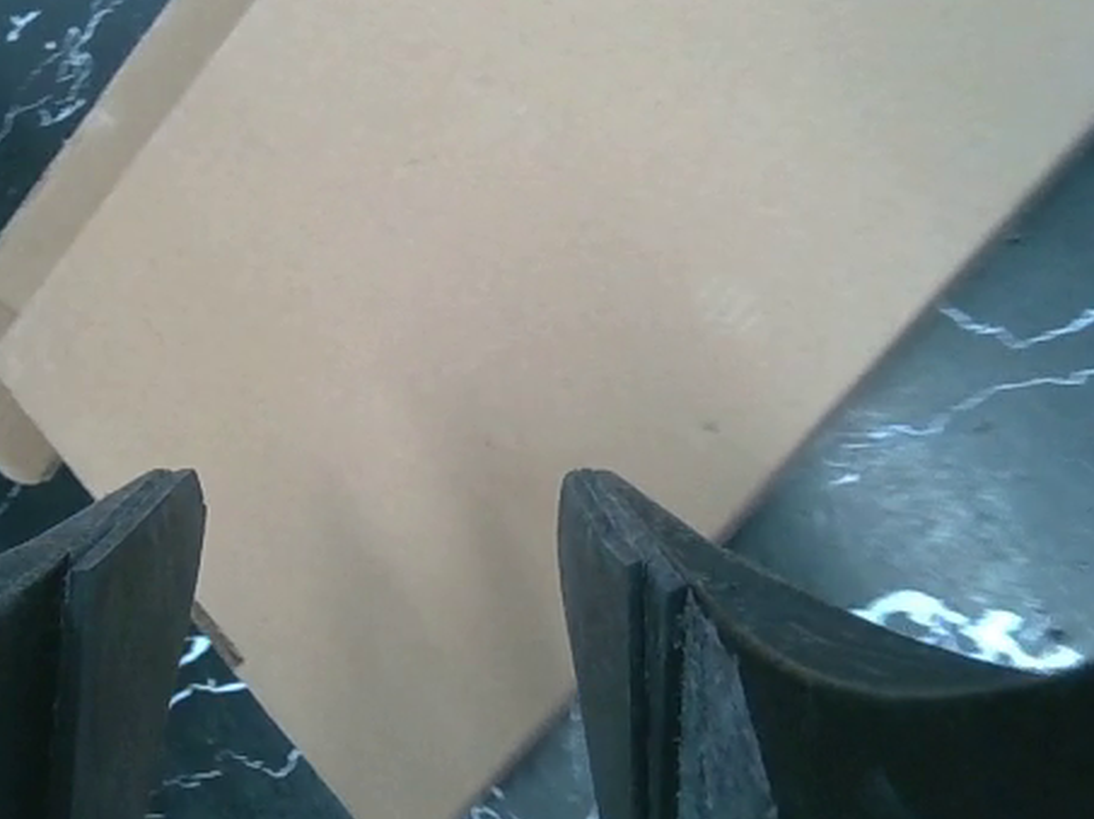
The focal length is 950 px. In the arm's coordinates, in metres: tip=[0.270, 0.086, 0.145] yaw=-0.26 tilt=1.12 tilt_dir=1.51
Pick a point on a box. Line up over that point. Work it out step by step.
Box: at (563, 131)
Spot straight below the gripper: (497, 514)
Gap right in the picture ≈ 0.018 m
Gap up in the picture ≈ 0.087 m
Picture right, in the arm's axes = (cos(yaw), sin(yaw)) = (cos(-0.26), sin(-0.26)) = (0.966, -0.257)
Picture up, in the arm's axes = (-sin(yaw), cos(yaw)) = (0.257, 0.966)
Move = gap right · picture right + gap up · picture up = 0.018 · (0.966, -0.257) + 0.087 · (0.257, 0.966) = (0.040, 0.079) m
Target = tip + move = (0.270, 0.086) + (0.040, 0.079) = (0.310, 0.165) m
Distance to move = √(0.040² + 0.079²) = 0.089 m
Already lined up (within 0.02 m)? 0.089 ≥ 0.02, so no
